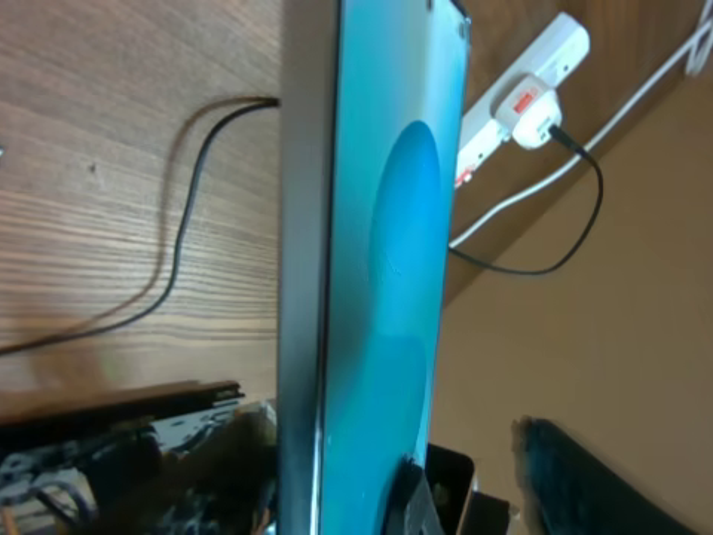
Can you tell how much farther the camera is from the socket at [528, 95] than from the screen at [370, 268] in cm? Roughly is fine. Leave out the unit.
=> 30
Can you tell how much farther the camera is from the surface at [709, 143] than from the surface at [156, 45] in cm? Roughly is fine. Leave out the unit.
=> 41
Can you tell how much farther the camera is from the surface at [461, 300] than from the surface at [248, 137] in cm? Roughly is fine. Leave out the unit.
=> 53
